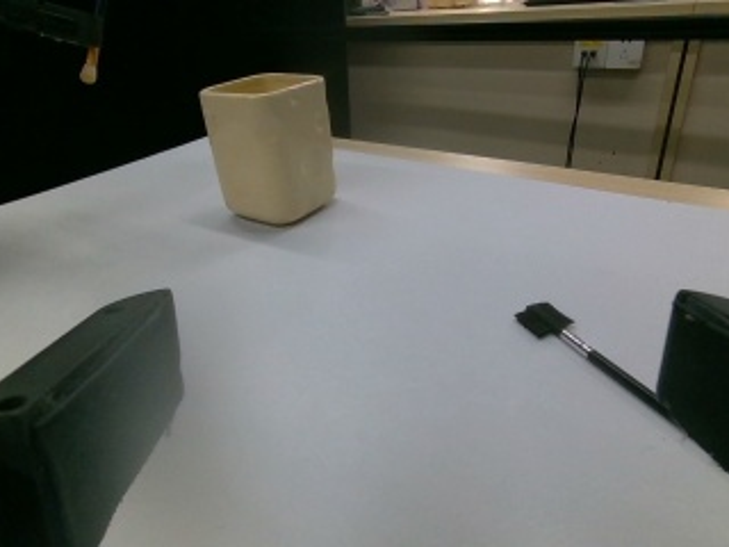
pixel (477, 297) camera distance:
307 millimetres
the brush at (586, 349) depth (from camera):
252 millimetres
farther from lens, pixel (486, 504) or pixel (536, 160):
pixel (536, 160)
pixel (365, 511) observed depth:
190 millimetres
